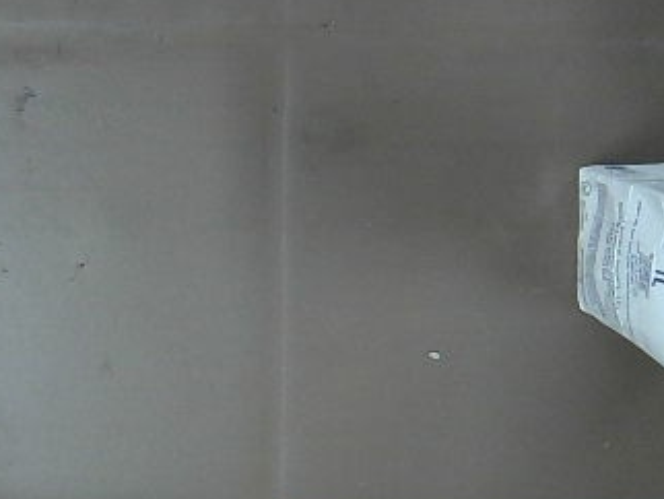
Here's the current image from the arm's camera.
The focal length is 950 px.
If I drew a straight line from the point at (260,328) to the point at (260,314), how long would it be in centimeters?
0.7cm.

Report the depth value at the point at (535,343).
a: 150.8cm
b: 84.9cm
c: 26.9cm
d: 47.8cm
d: 47.8cm

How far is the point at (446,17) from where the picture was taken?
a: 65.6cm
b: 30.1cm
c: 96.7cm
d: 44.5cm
d: 44.5cm

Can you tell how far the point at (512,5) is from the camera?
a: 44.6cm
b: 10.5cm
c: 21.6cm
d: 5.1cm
a: 44.6cm

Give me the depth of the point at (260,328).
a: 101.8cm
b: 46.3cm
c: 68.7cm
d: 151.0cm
b: 46.3cm

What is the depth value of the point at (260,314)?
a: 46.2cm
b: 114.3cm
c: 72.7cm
a: 46.2cm

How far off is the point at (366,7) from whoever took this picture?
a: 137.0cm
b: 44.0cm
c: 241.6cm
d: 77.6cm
b: 44.0cm

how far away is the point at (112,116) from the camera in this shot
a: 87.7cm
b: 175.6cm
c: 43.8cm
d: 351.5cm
c: 43.8cm

